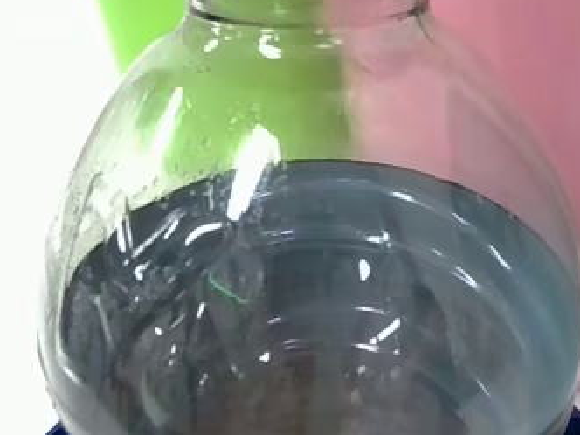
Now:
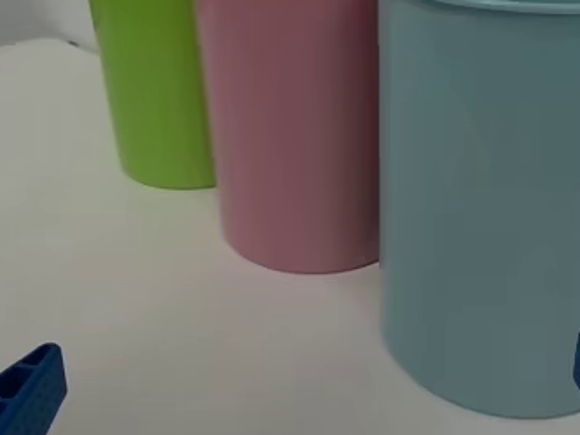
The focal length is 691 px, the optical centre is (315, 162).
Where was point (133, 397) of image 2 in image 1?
out of view
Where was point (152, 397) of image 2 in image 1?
out of view
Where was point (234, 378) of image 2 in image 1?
out of view
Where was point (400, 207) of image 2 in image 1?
out of view
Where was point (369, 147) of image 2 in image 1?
out of view
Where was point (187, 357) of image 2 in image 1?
out of view
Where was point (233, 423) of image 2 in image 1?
out of view
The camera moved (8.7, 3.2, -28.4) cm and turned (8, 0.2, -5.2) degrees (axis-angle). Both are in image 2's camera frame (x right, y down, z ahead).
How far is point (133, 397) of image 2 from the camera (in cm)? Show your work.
Match in image 1: out of view, so can't triangulate
Depth by eye ~ 38.3 cm
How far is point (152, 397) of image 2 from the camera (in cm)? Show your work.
Match in image 1: out of view, so can't triangulate
Depth by eye ~ 38.3 cm
